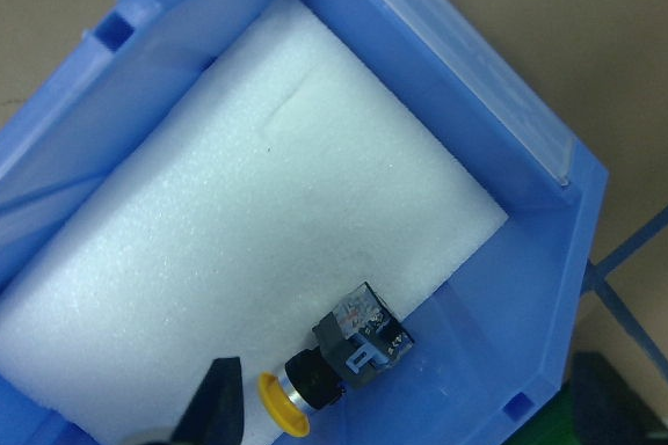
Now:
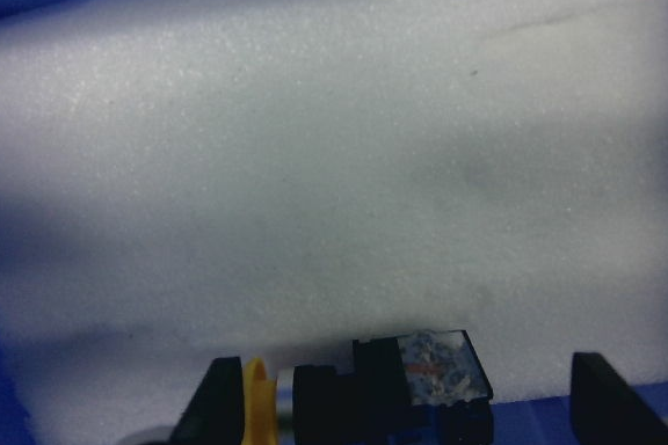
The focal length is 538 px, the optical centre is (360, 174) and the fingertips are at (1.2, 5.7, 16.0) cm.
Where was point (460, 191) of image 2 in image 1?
[309, 212]
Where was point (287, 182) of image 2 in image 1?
[216, 271]
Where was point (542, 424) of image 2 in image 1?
[441, 304]
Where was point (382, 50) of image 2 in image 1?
[214, 171]
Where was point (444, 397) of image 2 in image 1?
[361, 324]
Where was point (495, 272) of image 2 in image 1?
[360, 240]
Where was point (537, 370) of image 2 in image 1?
[423, 274]
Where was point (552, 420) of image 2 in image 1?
[446, 298]
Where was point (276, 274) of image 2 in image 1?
[246, 322]
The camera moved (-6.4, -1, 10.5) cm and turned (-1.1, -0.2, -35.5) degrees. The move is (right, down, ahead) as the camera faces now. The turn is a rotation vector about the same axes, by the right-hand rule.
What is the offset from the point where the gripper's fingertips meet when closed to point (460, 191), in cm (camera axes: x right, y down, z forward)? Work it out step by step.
In image 1: (309, 212)
Lens distortion: small
With the camera's turn undone = (309, 212) rotated by (1.1, 0.2, 35.5) degrees = (301, 166)
Disparity in x = 301 - 460 = -159 px
Pixels from centre = 301 - 360 = -59 px
Depth = (focal length * move right - pixels from centre * move ahead) / disparity = (538 * (-6.4) - (-59) * 10.5) / (-159) = (-3443.2 - (-619.5)) / (-159) = -2823.7 / (-159) = 17.8 cm
Right of the camera = (x - centre x) * depth / focal length = (460 - 360) * 17.8 / 538 = 3.3 cm
Down from the camera = (y - centre y) * depth / focal length = (191 - 174) * 17.8 / 538 = 0.6 cm
Offset = (right, down, depth) - fingertips = (3.3, 0.6, 17.8) - (1.2, 5.7, 16.0) = (2.1, -5.1, 1.8) cm
Between the fingers? no
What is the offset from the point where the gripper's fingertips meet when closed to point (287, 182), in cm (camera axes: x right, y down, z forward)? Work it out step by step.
In image 1: (216, 271)
Lens distortion: small
With the camera's turn undone = (216, 271) rotated by (1.1, 0.2, 35.5) degrees = (192, 160)
Disparity in x = 192 - 287 = -95 px
Pixels from centre = 192 - 360 = -168 px
Depth = (focal length * move right - pixels from centre * move ahead) / disparity = (538 * (-6.4) - (-168) * 10.5) / (-95) = (-3443.2 - (-1764)) / (-95) = -1679.2 / (-95) = 17.7 cm
Right of the camera = (x - centre x) * depth / focal length = (287 - 360) * 17.7 / 538 = -2.4 cm
Down from the camera = (y - centre y) * depth / focal length = (182 - 174) * 17.7 / 538 = 0.3 cm
Offset = (right, down, depth) - fingertips = (-2.4, 0.3, 17.7) - (1.2, 5.7, 16.0) = (-3.6, -5.4, 1.7) cm
Between the fingers? no
